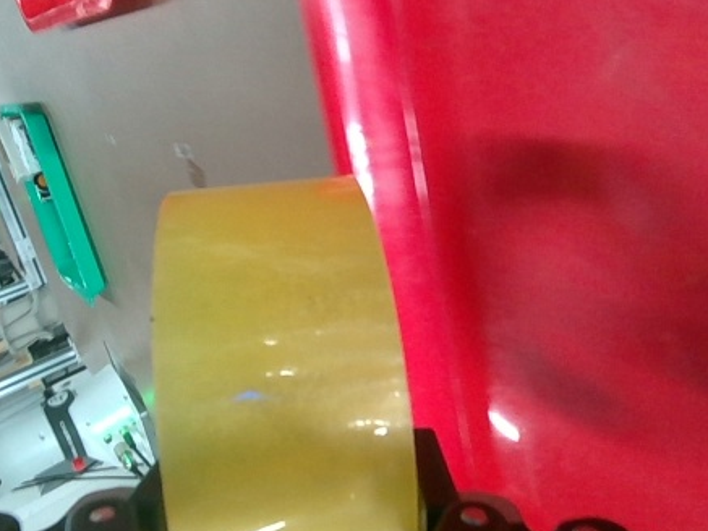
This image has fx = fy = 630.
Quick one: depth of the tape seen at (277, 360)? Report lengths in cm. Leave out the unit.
12.6
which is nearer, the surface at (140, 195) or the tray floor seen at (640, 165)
tray floor seen at (640, 165)
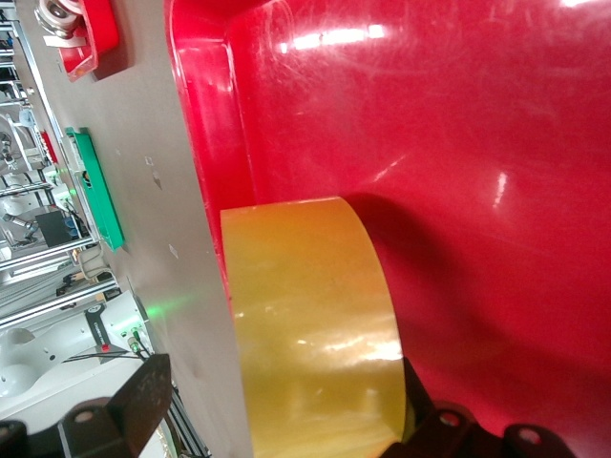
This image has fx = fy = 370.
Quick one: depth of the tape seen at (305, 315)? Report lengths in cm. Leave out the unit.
11.2
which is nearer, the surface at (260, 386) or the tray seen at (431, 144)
surface at (260, 386)
